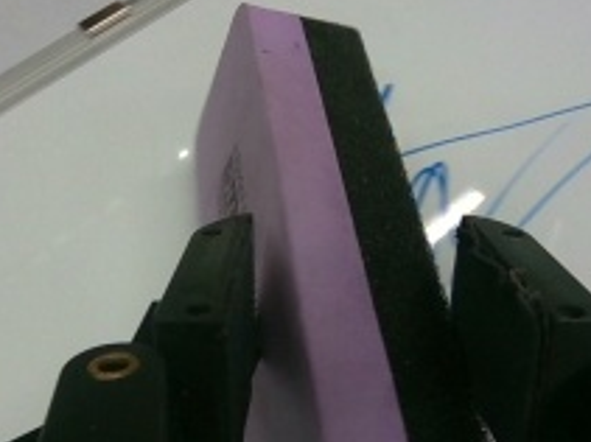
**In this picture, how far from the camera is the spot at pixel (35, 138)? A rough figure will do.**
roughly 20 centimeters

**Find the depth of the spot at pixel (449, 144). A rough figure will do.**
roughly 18 centimeters

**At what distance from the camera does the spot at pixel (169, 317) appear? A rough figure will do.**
roughly 7 centimeters

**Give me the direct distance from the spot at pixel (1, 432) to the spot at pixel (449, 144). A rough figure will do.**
roughly 14 centimeters

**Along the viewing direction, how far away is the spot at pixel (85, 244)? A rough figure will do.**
roughly 17 centimeters

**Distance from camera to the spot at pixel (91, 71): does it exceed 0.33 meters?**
no

